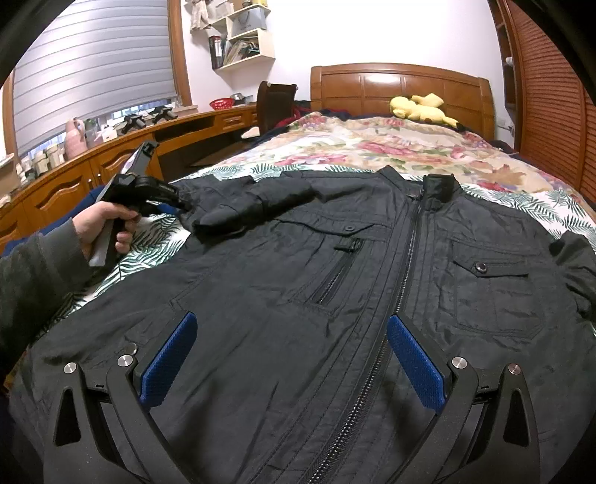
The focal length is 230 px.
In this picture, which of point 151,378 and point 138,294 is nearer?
point 151,378

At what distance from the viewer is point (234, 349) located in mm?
146

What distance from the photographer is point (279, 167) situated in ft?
1.98

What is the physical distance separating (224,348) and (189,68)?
216.0 centimetres

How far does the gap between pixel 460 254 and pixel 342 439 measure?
233 mm

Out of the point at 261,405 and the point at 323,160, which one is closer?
the point at 261,405

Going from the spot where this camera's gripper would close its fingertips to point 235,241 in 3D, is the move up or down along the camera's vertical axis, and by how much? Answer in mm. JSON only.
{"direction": "up", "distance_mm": 45}

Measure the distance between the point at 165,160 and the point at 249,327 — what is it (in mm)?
1333

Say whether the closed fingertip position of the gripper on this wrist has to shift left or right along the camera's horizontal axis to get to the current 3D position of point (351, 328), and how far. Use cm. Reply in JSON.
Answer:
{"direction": "right", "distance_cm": 4.4}

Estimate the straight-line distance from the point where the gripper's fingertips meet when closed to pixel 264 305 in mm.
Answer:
63

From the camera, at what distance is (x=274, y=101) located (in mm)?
1165

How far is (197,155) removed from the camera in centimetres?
138.1

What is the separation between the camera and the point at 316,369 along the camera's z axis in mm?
131

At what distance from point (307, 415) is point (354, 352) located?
5.6cm

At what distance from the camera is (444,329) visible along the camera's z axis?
14.2 centimetres

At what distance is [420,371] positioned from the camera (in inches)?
2.82

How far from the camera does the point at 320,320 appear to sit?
0.17 metres

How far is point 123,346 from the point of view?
0.14 metres

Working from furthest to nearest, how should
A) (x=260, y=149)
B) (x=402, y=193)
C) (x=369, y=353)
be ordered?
(x=260, y=149), (x=402, y=193), (x=369, y=353)

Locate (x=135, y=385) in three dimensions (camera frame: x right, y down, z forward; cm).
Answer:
(-5.5, 4.8, 5.5)

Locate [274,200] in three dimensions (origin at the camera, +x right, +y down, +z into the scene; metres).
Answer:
(-0.026, -0.069, 0.334)

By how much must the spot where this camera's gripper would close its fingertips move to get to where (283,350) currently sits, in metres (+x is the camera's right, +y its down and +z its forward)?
(-0.007, 0.034, 0.016)

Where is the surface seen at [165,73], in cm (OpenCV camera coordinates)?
(-101.7, -139.9, 121.5)

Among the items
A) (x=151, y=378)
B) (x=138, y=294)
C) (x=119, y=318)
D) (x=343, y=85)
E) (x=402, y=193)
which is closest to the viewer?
(x=151, y=378)

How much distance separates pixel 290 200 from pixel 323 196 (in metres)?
0.06

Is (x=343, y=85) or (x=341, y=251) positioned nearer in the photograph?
(x=341, y=251)

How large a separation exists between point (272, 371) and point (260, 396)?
0.066 feet
